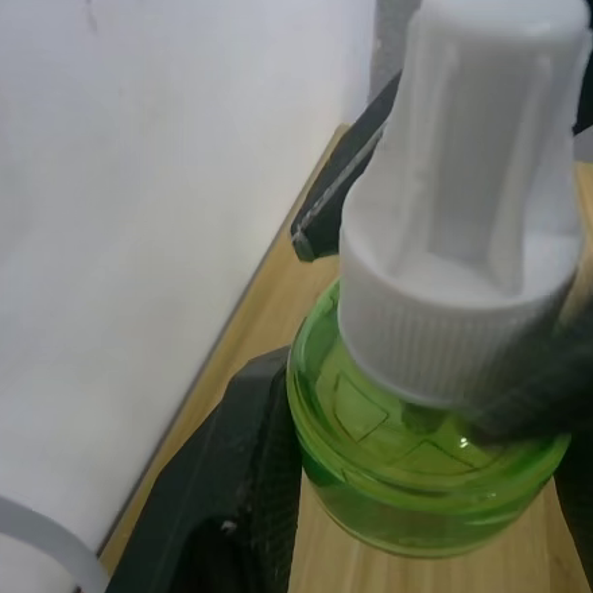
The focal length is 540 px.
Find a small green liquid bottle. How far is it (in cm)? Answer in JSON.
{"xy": [396, 472], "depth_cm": 6.7}
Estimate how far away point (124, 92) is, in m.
0.219
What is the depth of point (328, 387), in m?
0.071
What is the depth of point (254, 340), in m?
0.317
